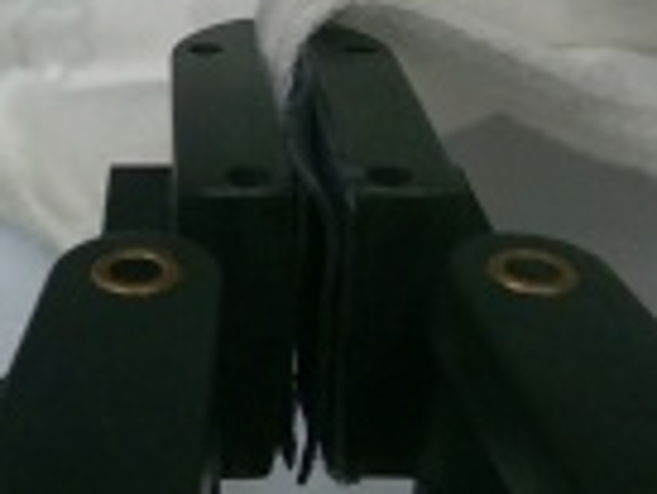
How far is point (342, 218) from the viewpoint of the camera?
3.35 inches

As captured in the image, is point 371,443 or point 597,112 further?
point 597,112

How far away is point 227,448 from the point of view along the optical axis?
8.7cm

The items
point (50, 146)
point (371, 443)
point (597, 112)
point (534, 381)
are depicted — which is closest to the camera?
point (534, 381)

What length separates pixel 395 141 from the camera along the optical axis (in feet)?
0.298

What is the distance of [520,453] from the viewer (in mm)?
67

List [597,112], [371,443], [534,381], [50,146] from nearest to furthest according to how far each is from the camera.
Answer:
1. [534,381]
2. [371,443]
3. [597,112]
4. [50,146]

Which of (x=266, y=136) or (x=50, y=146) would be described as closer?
(x=266, y=136)

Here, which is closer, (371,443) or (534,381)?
(534,381)

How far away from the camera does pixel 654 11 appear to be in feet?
0.409

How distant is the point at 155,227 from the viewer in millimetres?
90

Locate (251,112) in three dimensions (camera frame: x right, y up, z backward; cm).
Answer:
(-0.7, 1.2, -9.6)

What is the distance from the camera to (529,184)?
0.471 ft

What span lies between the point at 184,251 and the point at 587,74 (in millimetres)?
55

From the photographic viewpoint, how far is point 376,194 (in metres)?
0.083

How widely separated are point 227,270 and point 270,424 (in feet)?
0.045

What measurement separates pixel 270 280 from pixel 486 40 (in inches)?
1.76

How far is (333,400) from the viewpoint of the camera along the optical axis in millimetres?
88

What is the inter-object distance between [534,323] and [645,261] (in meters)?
0.064

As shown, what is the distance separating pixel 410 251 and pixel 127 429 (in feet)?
0.100

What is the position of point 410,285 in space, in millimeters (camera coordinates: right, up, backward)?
(6, -3, -85)

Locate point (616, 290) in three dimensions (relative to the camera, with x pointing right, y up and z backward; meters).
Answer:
(0.020, -0.003, -0.078)
